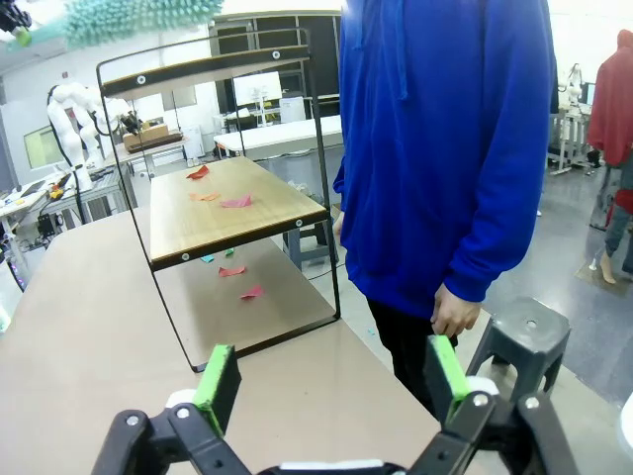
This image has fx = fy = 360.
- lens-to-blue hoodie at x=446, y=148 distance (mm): 440
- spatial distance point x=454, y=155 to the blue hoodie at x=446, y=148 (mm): 14
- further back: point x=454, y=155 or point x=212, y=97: point x=212, y=97
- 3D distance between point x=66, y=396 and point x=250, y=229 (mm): 351
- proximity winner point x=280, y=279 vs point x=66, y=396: point x=66, y=396
